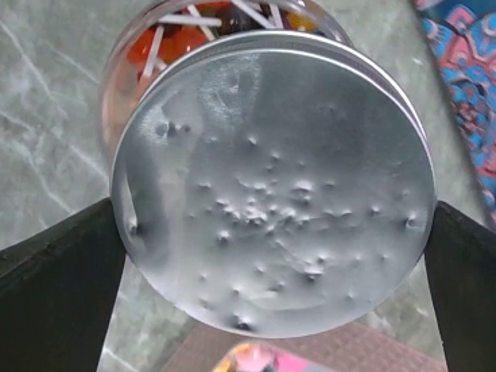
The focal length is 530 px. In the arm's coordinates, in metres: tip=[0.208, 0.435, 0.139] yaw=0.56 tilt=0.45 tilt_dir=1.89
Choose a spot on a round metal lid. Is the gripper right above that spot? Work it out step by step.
Round metal lid: at (274, 179)
Spot straight below the gripper: (273, 212)
Gap right in the picture ≈ -0.001 m
Gap up in the picture ≈ 0.016 m
Picture right, in the arm's axes = (cos(yaw), sin(yaw)) = (cos(0.56), sin(0.56)) = (0.847, 0.531)
Picture up, in the arm's axes = (-sin(yaw), cos(yaw)) = (-0.531, 0.847)
Move = gap right × picture right + gap up × picture up = -0.001 × (0.847, 0.531) + 0.016 × (-0.531, 0.847) = (-0.009, 0.013) m
Target = tip + move = (0.208, 0.435) + (-0.009, 0.013) = (0.199, 0.448) m
Distance to move = √((-0.009)² + 0.013²) = 0.016 m
Lined up (within 0.02 m)? 0.016 < 0.02, so yes
